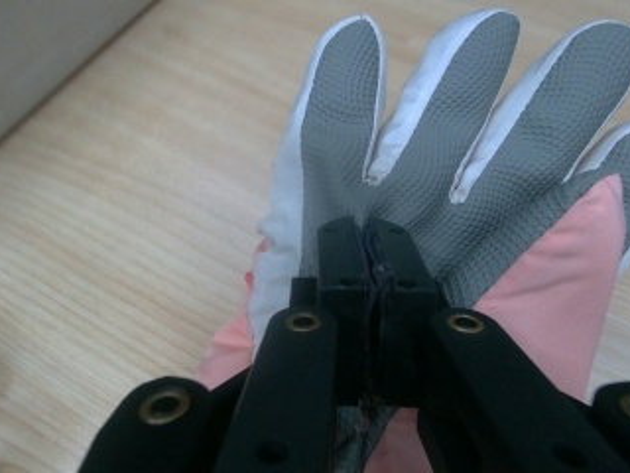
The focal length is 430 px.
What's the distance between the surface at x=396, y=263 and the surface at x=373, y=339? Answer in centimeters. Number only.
1.6
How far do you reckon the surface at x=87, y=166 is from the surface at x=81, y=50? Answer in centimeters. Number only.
7.7
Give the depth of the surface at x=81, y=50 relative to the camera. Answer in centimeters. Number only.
24.4
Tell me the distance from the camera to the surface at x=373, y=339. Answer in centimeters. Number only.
8.4
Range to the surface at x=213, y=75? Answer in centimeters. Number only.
24.6
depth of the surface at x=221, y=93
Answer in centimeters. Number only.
24.0
